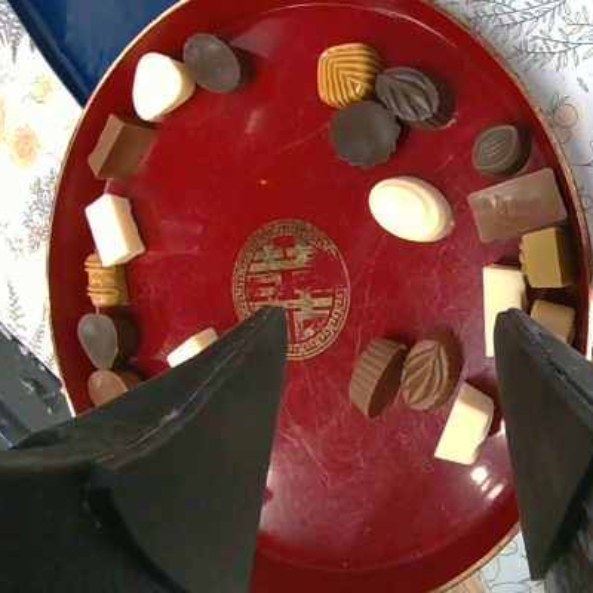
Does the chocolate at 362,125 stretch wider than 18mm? Yes
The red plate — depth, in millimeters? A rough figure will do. ~303mm
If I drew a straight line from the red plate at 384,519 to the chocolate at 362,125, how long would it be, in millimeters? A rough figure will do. ~184mm
